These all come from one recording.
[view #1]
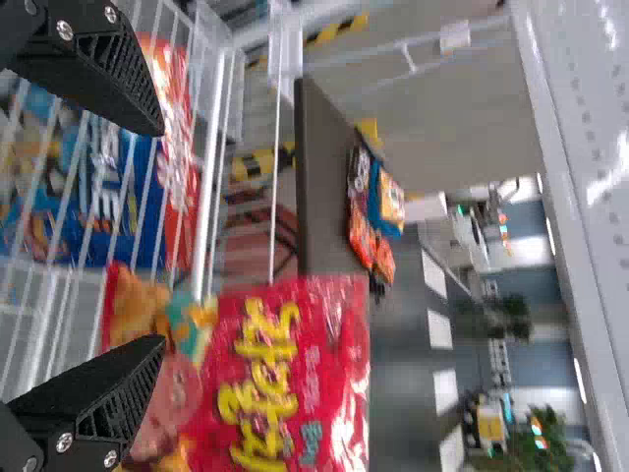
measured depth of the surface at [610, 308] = 0.233 m
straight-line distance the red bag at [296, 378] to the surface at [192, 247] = 0.203 m
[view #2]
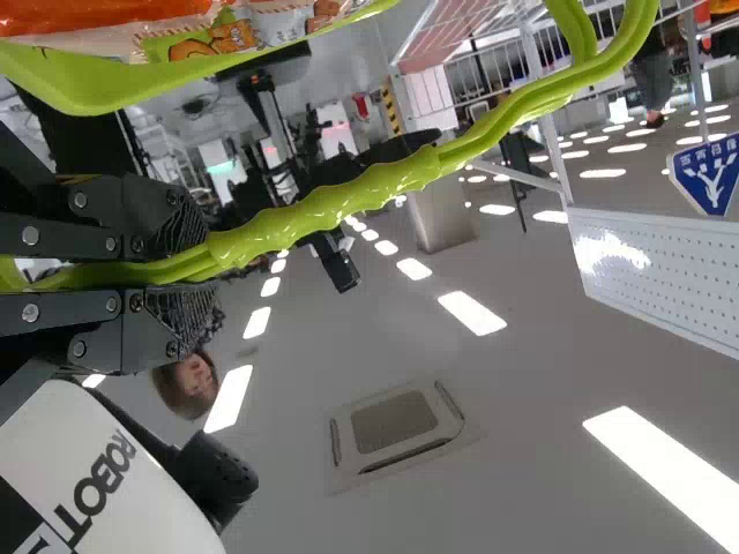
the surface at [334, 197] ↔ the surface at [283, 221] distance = 0.020 m
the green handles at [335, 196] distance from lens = 0.165 m
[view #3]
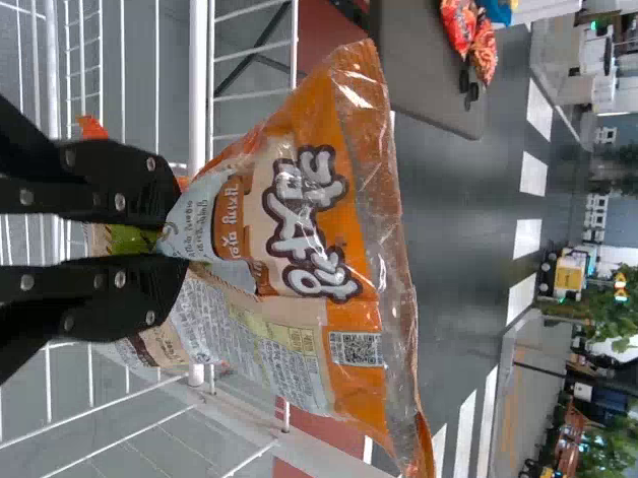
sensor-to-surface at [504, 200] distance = 4.328 m
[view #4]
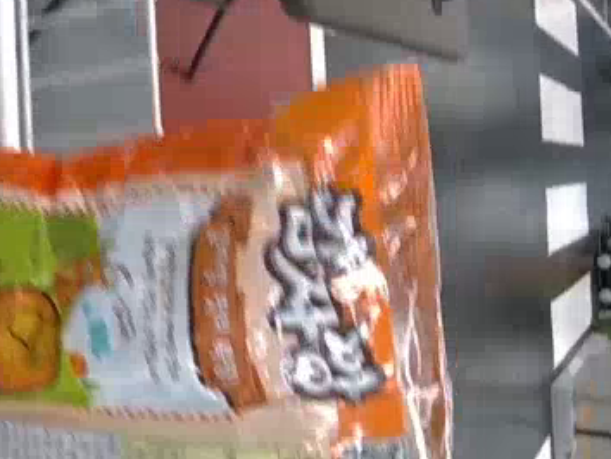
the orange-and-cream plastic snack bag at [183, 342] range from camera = 0.191 m
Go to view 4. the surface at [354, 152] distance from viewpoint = 0.190 m
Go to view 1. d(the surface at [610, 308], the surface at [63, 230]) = 0.458 m
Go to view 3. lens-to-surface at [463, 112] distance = 1.225 m
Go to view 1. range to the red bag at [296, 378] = 0.277 m
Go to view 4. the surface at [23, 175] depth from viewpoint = 0.213 m
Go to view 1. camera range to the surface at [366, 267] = 1.392 m
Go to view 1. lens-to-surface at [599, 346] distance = 0.229 m
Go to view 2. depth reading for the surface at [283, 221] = 0.164 m
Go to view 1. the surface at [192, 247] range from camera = 0.414 m
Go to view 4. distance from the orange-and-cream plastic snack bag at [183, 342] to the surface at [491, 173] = 4.158 m
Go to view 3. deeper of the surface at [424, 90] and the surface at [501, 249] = the surface at [501, 249]
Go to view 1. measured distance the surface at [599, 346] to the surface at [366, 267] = 1.165 m
